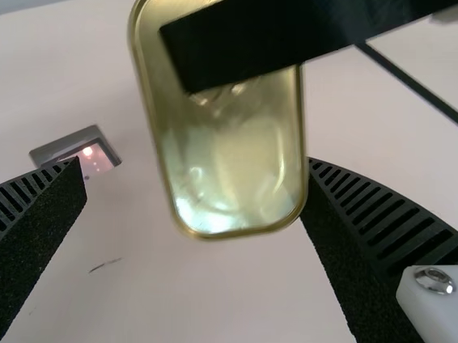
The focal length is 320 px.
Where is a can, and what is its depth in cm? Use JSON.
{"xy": [231, 150], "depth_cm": 10.7}
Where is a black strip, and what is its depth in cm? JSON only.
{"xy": [366, 48], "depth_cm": 43.4}
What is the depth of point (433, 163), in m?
0.336
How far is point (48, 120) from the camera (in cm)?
28.8
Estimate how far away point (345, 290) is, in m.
0.088
